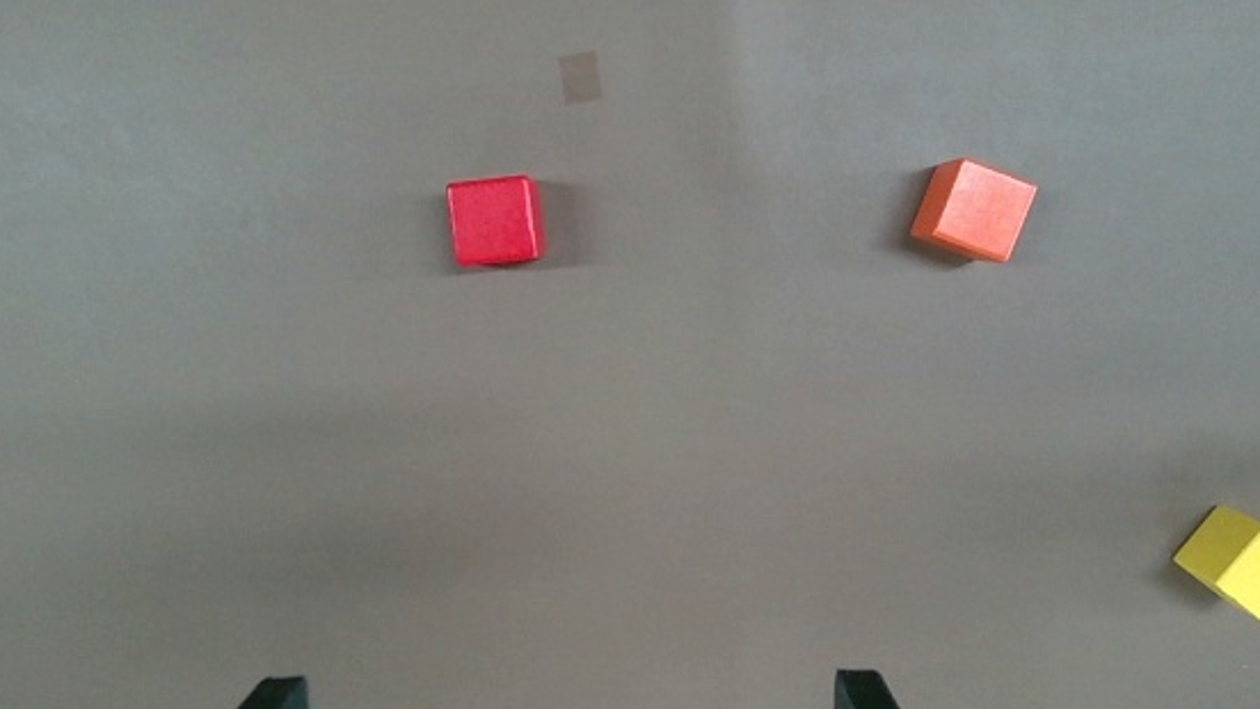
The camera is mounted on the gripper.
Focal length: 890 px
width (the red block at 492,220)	56 mm
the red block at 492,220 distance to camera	526 mm
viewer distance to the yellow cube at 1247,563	559 mm
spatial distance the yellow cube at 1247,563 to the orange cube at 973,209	292 mm
